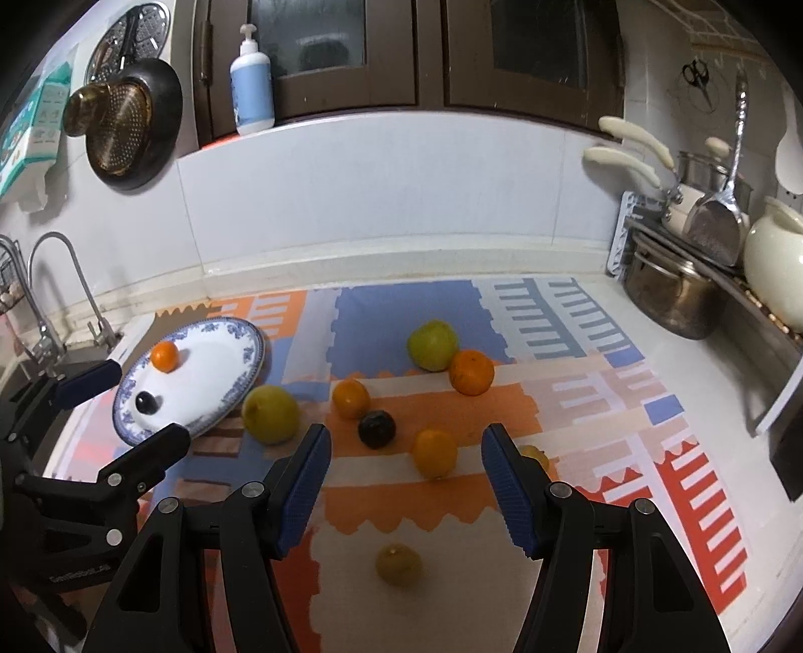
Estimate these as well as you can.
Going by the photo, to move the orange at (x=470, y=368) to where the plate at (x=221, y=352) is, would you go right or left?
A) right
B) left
B
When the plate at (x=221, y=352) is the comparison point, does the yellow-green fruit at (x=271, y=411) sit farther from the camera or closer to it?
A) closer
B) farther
A
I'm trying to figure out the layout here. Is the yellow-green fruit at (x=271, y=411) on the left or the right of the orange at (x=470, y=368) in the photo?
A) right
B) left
B
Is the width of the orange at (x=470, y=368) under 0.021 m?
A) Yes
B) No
B
